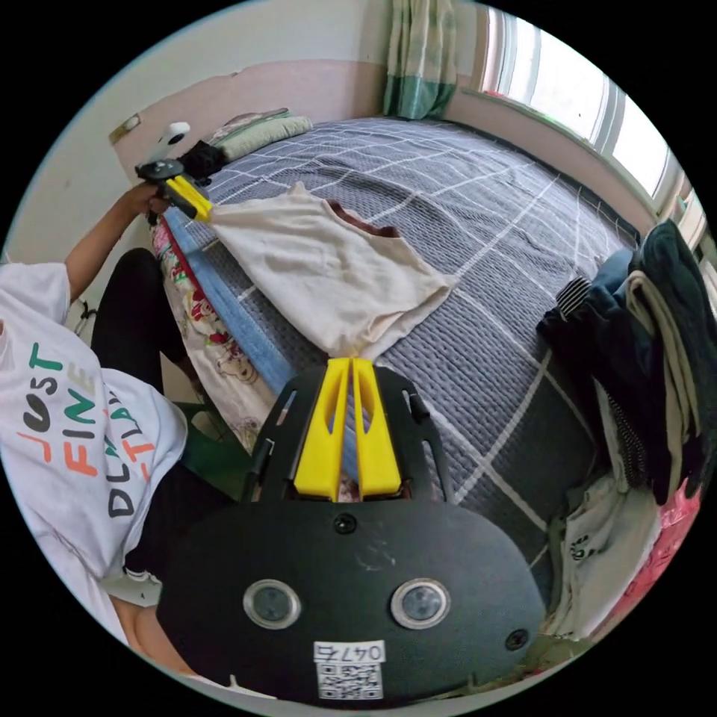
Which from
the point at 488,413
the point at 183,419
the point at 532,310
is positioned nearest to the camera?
the point at 488,413

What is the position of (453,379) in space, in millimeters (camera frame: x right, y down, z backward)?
(97, 18, -205)

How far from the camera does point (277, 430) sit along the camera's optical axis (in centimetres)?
7.4

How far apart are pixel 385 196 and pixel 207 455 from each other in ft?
2.099

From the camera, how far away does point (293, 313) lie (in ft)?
0.707

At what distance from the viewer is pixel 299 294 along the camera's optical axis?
22.7cm

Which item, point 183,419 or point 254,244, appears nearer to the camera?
point 254,244

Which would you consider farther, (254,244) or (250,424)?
(254,244)

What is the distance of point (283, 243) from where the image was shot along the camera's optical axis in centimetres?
25.7

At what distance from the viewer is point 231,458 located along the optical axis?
1.412 feet

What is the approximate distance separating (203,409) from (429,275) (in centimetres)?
70.1

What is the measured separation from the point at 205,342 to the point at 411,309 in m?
0.263

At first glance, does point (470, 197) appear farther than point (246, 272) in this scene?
Yes

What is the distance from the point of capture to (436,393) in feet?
0.657

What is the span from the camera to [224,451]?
0.415m

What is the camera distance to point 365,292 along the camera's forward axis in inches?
9.11

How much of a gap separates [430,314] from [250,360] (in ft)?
0.687

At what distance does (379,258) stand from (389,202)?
173 millimetres

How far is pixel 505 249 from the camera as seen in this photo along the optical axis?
282mm

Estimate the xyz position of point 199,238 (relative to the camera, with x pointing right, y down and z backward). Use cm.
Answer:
(-30.6, -23.3, -28.4)

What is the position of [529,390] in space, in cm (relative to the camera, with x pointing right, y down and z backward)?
(19.9, 3.4, -19.9)

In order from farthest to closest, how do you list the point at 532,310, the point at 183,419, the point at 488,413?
the point at 183,419 → the point at 532,310 → the point at 488,413

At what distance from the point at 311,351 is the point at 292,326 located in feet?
0.130
